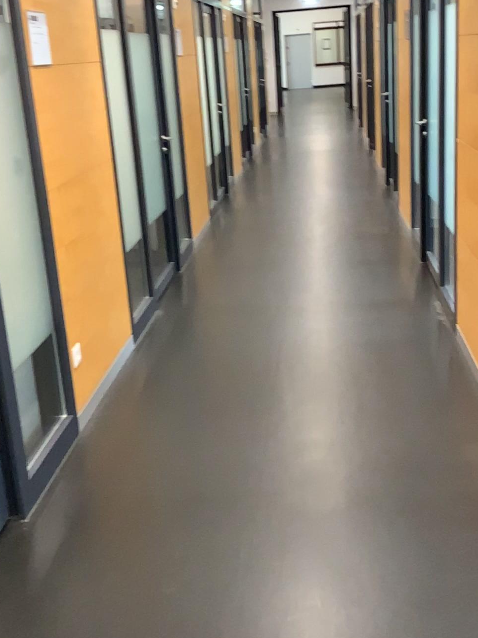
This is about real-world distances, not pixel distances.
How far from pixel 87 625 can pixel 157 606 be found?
21cm

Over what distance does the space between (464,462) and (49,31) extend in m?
2.45

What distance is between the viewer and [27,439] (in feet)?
9.85

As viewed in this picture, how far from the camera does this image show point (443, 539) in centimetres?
262

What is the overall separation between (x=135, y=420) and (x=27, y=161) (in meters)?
1.27

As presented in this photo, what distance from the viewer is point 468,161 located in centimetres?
341

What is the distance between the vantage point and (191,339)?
460cm

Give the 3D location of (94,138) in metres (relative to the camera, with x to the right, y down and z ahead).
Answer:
(-0.73, -0.91, 3.92)

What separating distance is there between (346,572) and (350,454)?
744 millimetres

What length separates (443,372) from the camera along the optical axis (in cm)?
385

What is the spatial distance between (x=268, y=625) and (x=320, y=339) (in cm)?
228

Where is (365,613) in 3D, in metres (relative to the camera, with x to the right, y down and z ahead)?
(0.36, 0.84, 2.32)

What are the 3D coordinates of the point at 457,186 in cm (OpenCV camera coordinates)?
(99, -59, 351)

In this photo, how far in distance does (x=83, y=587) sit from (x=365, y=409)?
1527 mm

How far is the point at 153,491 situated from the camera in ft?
9.97

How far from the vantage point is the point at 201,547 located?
2.68m

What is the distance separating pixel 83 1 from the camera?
12.5ft

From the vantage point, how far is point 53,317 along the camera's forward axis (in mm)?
3185
